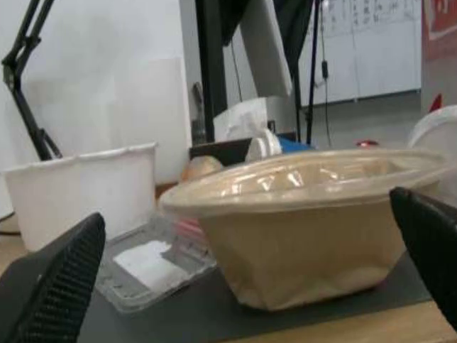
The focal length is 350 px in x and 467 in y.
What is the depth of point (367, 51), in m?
2.66
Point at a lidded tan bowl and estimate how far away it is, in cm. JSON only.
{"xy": [302, 227], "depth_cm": 19.6}
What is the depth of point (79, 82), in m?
0.79
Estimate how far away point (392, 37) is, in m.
2.67
